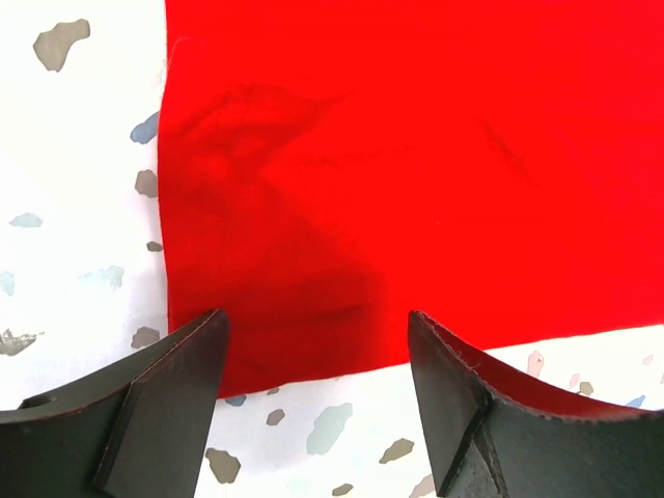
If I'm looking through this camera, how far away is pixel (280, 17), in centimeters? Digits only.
14.3
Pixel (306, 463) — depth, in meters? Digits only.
0.179
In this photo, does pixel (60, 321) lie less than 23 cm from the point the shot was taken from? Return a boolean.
true
